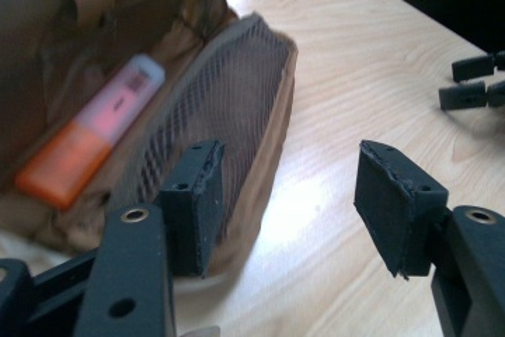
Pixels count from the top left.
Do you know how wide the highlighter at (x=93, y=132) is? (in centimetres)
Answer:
2.5 cm.
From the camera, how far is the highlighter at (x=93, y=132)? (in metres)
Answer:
0.172 m.
